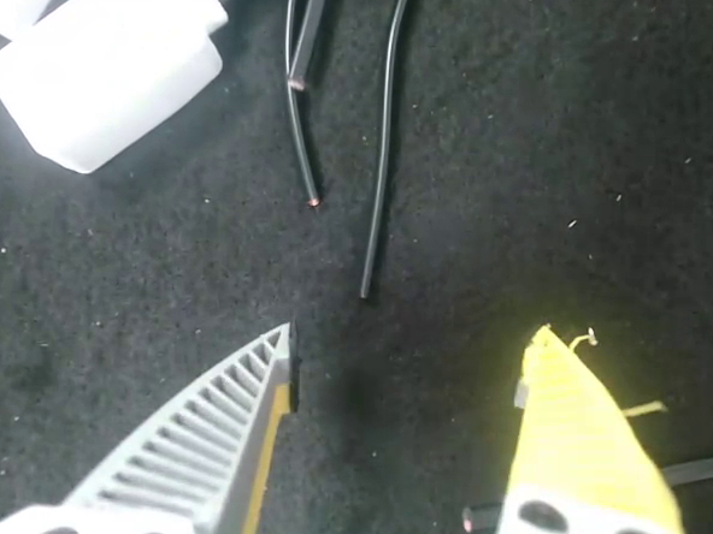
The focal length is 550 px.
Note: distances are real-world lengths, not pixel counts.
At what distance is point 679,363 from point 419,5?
0.115 meters

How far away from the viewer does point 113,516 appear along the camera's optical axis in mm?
69

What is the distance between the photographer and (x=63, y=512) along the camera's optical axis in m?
0.069

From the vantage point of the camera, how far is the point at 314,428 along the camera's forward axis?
5.59 inches

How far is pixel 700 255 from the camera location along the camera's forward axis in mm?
139

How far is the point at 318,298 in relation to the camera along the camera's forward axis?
14.5 cm

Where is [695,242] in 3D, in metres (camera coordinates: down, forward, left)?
(-0.006, 0.139, -0.085)

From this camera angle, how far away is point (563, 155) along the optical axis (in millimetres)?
143

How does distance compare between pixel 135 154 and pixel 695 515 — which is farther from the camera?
pixel 135 154

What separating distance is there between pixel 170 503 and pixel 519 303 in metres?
0.097

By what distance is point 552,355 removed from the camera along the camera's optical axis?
11.5cm

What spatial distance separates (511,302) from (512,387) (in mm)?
21

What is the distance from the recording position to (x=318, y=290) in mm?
145

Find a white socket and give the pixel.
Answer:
(101, 67)

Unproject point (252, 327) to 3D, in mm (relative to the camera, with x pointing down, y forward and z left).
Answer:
(16, 146, 28)

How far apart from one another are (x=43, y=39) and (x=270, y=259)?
0.073 m
